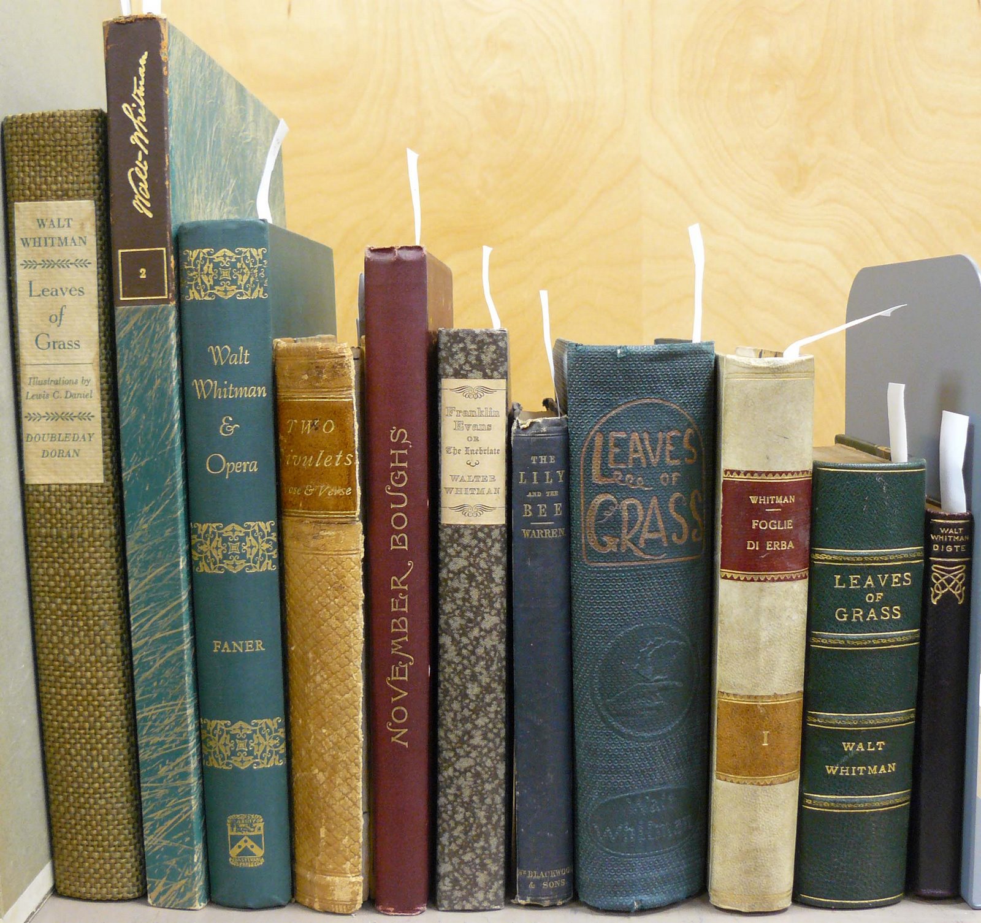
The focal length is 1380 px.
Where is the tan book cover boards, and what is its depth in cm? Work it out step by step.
Location: (321, 615)
Edges: (313, 336), (328, 909)
Size in pixels = sqrt((328 - 313)^2 + (909 - 336)^2) = 573 px
True size ≈ 19.8 cm
Distance = focal length * true size / size in pixels = 1380 * 19.8 / 573 = 47.7 cm
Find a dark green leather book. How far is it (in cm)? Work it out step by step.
Location: (241, 532)
Edges: (241, 224), (241, 905)
Size in pixels = 905 - 224 = 681 px
True size ≈ 23.5 cm
Distance = focal length * true size / size in pixels = 1380 * 23.5 / 681 = 47.6 cm
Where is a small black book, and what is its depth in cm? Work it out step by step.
Location: (940, 706)
Edges: (931, 895), (951, 515)
Size in pixels = sqrt((951 - 931)^2 + (895 - 515)^2) = 381 px
True size ≈ 13.3 cm
Distance = focal length * true size / size in pixels = 1380 * 13.3 / 381 = 48.2 cm
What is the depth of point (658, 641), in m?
0.479
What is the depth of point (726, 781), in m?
0.480
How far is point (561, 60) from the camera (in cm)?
60.5
